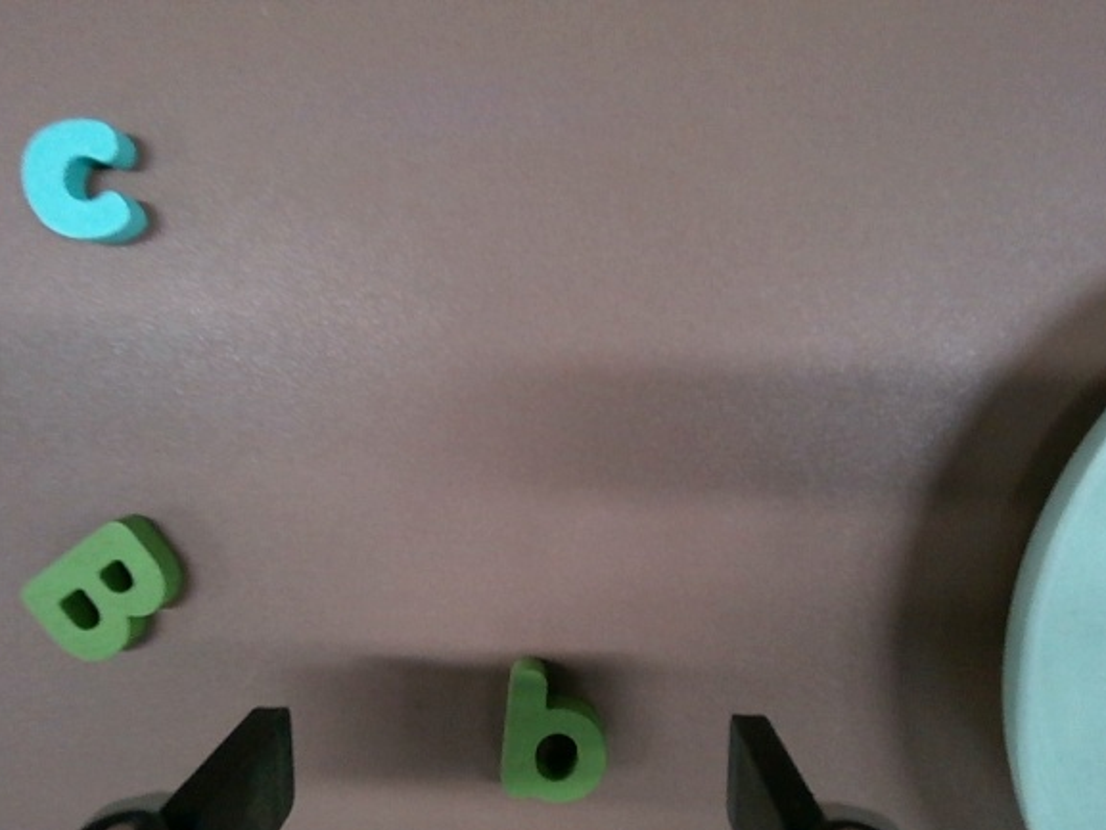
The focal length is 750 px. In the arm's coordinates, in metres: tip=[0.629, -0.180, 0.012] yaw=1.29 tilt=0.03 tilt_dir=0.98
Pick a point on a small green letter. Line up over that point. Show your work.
Small green letter: at (554, 748)
Where the gripper would land: (512, 729)
Gap right in the picture ≈ 0.011 m
Gap up in the picture ≈ -0.008 m
Picture right, in the arm's axes = (cos(yaw), sin(yaw)) = (cos(1.29), sin(1.29)) = (0.277, 0.961)
Picture up, in the arm's axes = (-sin(yaw), cos(yaw)) = (-0.961, 0.277)
Move = gap right × picture right + gap up × picture up = 0.011 × (0.277, 0.961) + (-0.008) × (-0.961, 0.277) = (0.011, 0.008) m
New position = tip + move = (0.629, -0.180) + (0.011, 0.008) = (0.640, -0.172) m
Distance to move = √(0.011² + 0.008²) = 0.014 m
Lined up before moving (within 0.02 m)? 0.014 < 0.02, so yes
